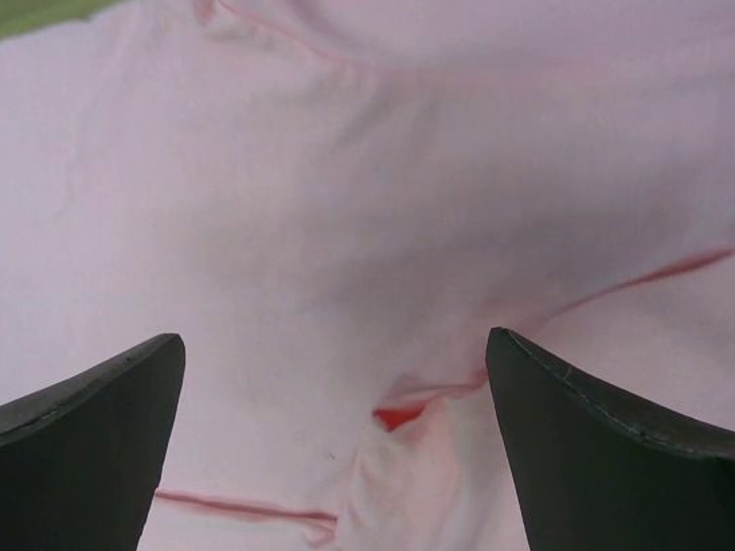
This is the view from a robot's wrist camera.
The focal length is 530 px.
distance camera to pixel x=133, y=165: 20.9 centimetres
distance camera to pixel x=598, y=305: 17.2 centimetres
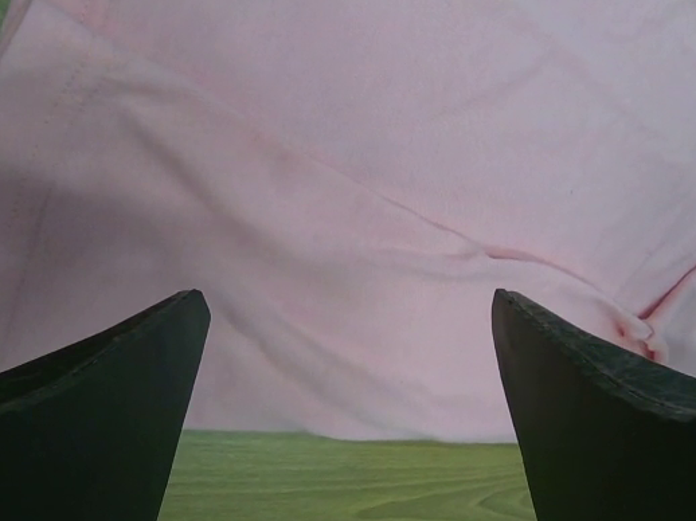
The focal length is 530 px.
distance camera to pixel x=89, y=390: 9.2 centimetres
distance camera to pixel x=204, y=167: 18.3 centimetres
